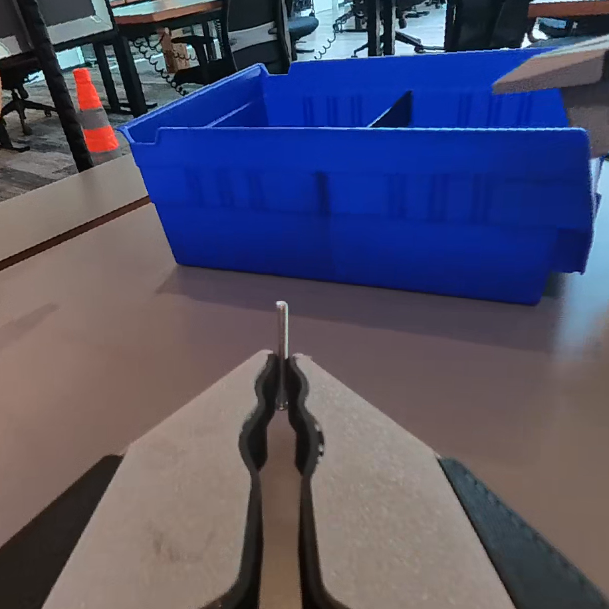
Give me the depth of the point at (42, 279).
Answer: It's about 0.436 m away.
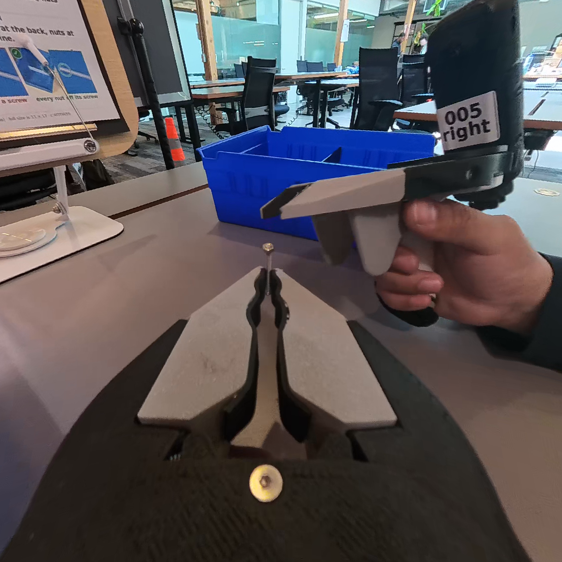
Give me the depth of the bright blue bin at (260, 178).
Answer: It's about 0.346 m away.
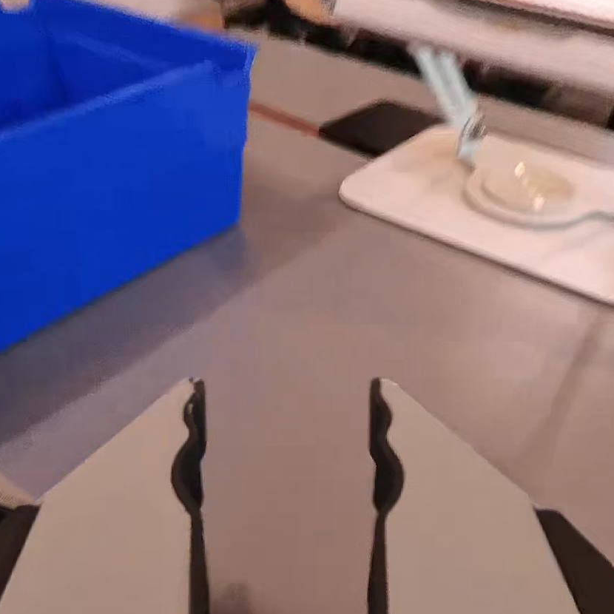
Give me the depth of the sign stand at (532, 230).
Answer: It's about 0.415 m away.
